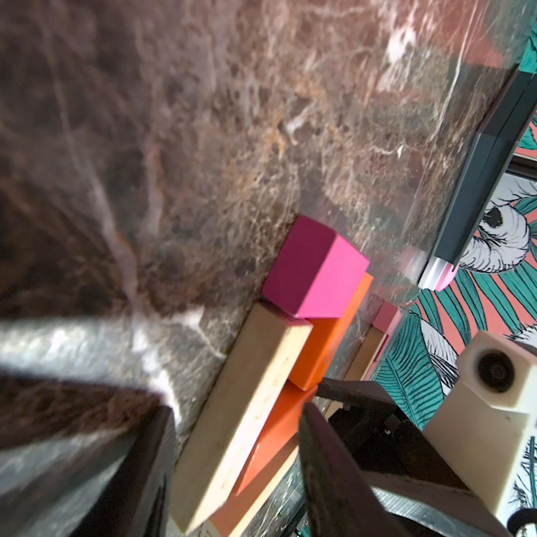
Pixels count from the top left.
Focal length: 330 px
My fingers vs the tan block at pixel [243, 407]: how far apart, left to right, in cm?
0.4 to the right

How far is it, along the gripper's heading, from the fingertips to the tan block at pixel [243, 407], in cm? Just the number.
1.0

